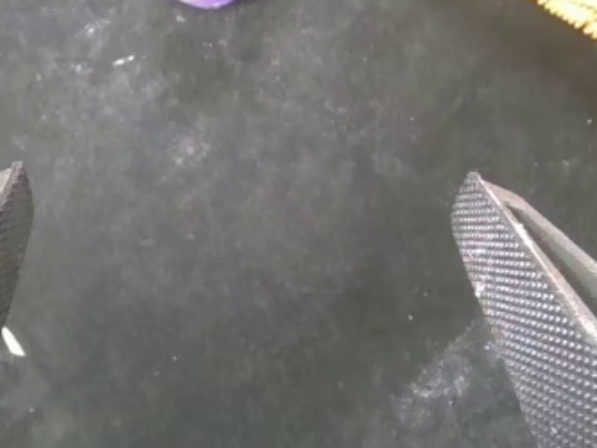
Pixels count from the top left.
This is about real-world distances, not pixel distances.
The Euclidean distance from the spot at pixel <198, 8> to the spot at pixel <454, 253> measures 17 centimeters.
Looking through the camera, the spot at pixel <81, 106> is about 28 centimeters away.
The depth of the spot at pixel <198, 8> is 29 centimeters.
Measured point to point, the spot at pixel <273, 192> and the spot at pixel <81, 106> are 11 centimeters apart.
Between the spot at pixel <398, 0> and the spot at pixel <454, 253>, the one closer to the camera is the spot at pixel <454, 253>.
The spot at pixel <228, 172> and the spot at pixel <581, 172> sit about 14 centimeters from each other.
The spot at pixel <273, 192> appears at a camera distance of 25 centimeters.
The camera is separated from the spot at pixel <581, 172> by 24 centimeters.
